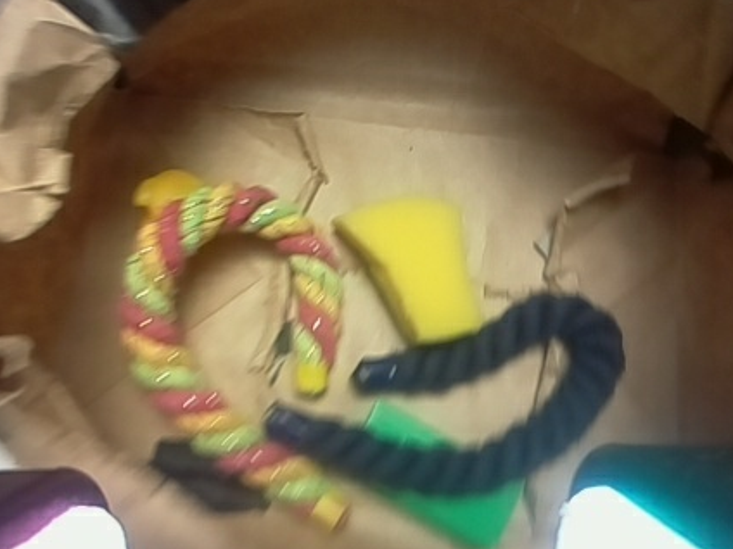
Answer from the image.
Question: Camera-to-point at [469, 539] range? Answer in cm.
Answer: 20.6 cm

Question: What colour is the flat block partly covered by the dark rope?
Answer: Green

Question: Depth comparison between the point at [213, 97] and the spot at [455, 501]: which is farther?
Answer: The point at [213, 97]

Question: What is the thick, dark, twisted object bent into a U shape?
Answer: It is a piece of rope.

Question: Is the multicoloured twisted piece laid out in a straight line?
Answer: No, it is curved like a hook.

